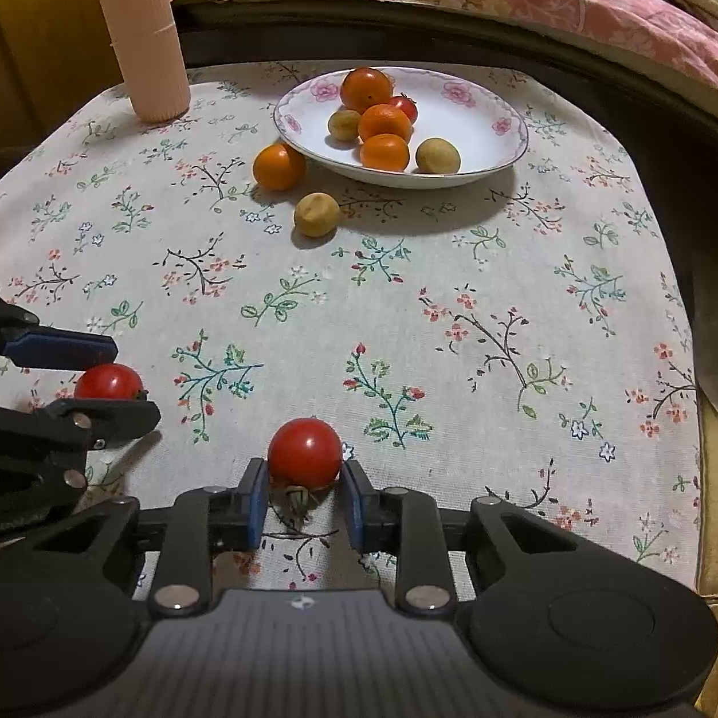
The rose-patterned plate near (498, 102) doesn't move. Which way, right or left, does the rounder tomato near (305, 453) need to travel in the image to reach it? Right.
Given the loose tangerine, is the ribbed pink cylinder left or right of it in the image? Left.
With respect to the rose-patterned plate near (498, 102), is the small tan fruit near (316, 214) on the right or the left as seen in the photo? Left.
To reach the rounder tomato near (305, 453), which is stationary, would the ribbed pink cylinder move closer to the camera or farther from the camera? Closer.
Which way does the rounder tomato near (305, 453) have to go in the picture to reach the small tan fruit near (316, 214)? Up or down? Up.
With respect to the camera, is the loose tangerine moved farther or closer when it's brought to the rounder tomato near (305, 453)? Closer.
